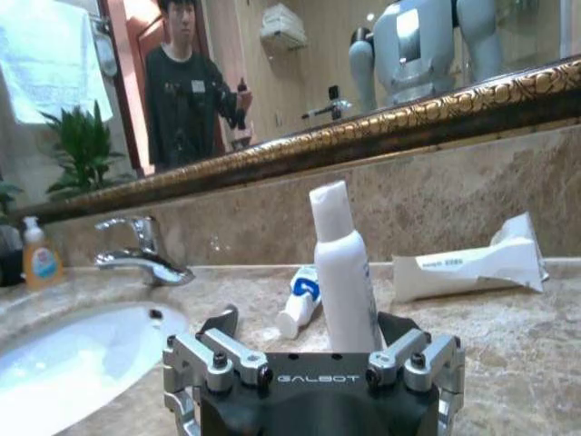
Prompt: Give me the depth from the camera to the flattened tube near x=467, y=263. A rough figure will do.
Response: Around 336 mm

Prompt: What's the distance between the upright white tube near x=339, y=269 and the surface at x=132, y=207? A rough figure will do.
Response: Around 715 mm

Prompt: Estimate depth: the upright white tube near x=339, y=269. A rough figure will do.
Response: Around 196 mm

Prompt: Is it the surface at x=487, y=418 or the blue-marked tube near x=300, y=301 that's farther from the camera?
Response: The blue-marked tube near x=300, y=301

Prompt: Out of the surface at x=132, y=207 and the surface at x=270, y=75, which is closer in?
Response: The surface at x=132, y=207

